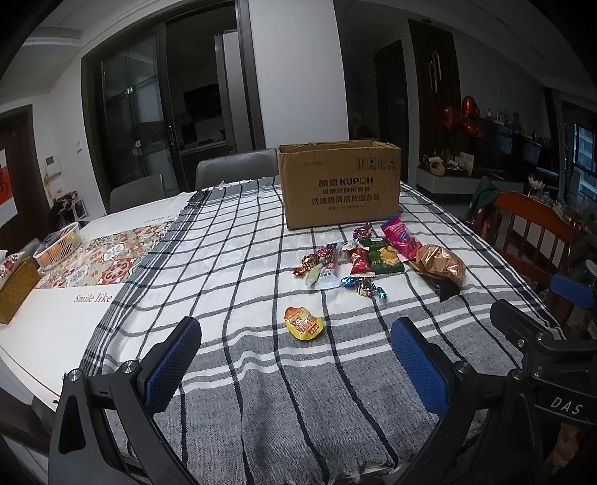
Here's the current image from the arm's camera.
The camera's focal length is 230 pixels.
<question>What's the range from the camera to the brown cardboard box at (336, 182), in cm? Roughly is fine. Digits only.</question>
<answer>40</answer>
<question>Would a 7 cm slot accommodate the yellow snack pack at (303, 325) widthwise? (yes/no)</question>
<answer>yes</answer>
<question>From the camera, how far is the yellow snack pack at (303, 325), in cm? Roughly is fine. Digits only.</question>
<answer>24</answer>
